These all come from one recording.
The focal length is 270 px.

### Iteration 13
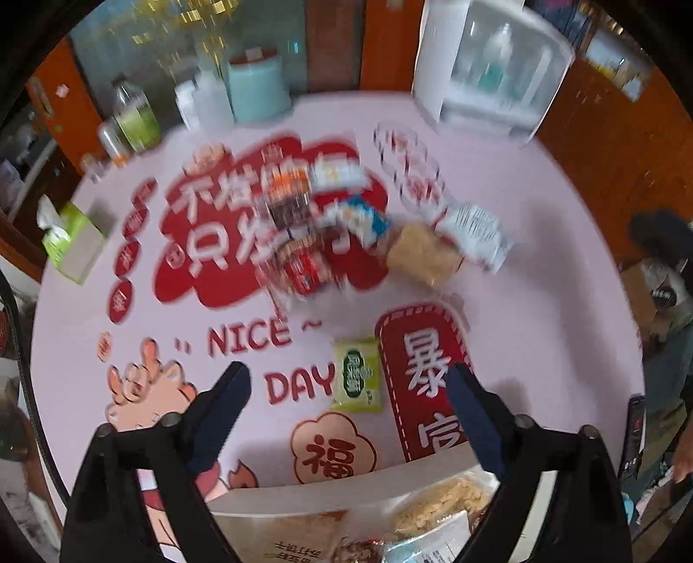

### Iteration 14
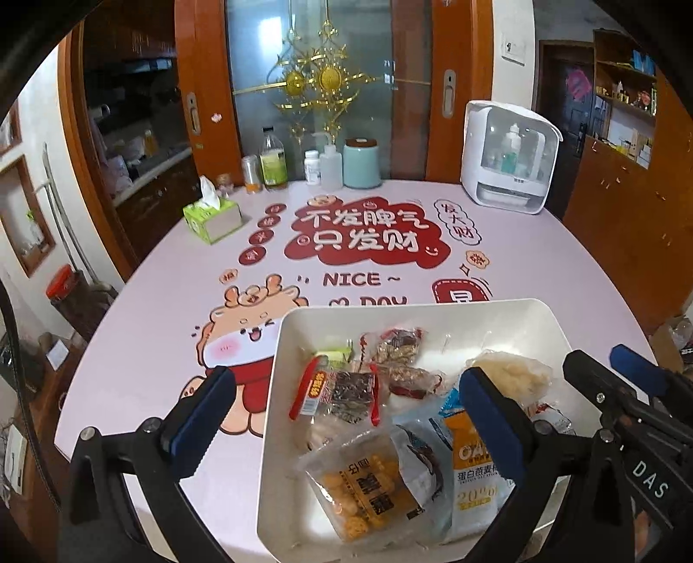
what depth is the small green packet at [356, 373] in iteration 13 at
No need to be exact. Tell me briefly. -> Roughly 0.23 m.
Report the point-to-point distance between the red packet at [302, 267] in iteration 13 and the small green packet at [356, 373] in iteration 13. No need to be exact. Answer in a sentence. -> It comes to 0.11 m.
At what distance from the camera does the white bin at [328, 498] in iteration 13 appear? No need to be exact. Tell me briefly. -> About 0.15 m.
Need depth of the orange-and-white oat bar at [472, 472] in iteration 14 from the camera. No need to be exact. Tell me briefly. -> About 0.16 m from the camera.
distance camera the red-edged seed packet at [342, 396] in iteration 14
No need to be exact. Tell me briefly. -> 0.24 m from the camera.
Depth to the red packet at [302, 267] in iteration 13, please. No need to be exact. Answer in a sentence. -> It's roughly 0.26 m from the lens.
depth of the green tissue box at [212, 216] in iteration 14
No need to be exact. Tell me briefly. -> 0.50 m.
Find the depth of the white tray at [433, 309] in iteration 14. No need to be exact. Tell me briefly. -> About 0.26 m.
